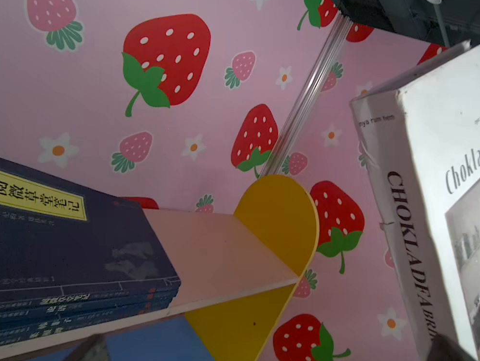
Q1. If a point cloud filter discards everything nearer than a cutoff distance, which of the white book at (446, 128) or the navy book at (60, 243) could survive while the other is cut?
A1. the navy book

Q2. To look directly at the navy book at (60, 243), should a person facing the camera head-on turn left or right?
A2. right

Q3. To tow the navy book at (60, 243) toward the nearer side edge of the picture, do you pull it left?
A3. yes

